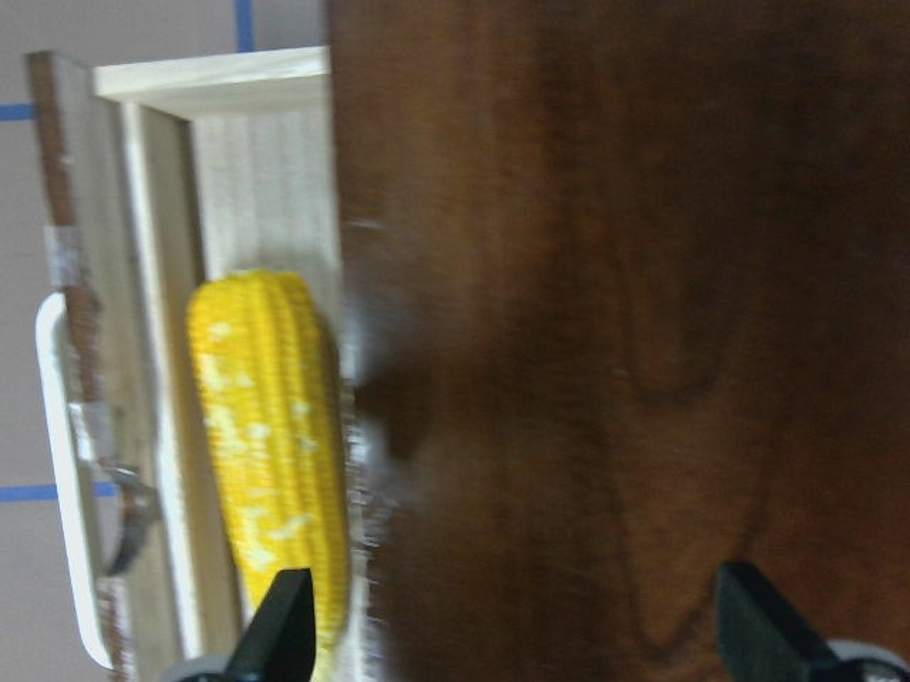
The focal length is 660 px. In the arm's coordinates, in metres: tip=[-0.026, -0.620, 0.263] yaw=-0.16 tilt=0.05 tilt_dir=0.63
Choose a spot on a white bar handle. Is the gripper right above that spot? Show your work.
White bar handle: at (71, 472)
Going straight down, the gripper lands at: (492, 507)
Offset right in the picture ≈ -0.170 m
Offset up in the picture ≈ 0.000 m
Picture right, in the arm's axes = (cos(yaw), sin(yaw)) = (cos(-0.16), sin(-0.16)) = (0.987, -0.159)
Picture up, in the arm's axes = (-sin(yaw), cos(yaw)) = (0.159, 0.987)
Move = offset right × picture right + offset up × picture up = -0.170 × (0.987, -0.159) + 0.000 × (0.159, 0.987) = (-0.168, 0.027) m
New position = tip + move = (-0.026, -0.620) + (-0.168, 0.027) = (-0.194, -0.593) m
Length of the move = √((-0.168)² + 0.027²) = 0.170 m
Lined up (within 0.02 m)? 0.170 ≥ 0.02, so no
